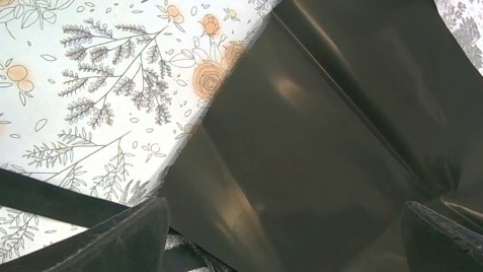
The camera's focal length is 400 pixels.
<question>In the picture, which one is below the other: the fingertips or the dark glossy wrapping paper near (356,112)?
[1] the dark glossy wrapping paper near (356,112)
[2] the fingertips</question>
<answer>[2] the fingertips</answer>
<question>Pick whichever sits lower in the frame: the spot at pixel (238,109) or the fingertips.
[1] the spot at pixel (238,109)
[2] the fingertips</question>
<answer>[2] the fingertips</answer>
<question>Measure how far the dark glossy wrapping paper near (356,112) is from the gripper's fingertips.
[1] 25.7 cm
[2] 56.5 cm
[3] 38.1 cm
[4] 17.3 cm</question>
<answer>[3] 38.1 cm</answer>
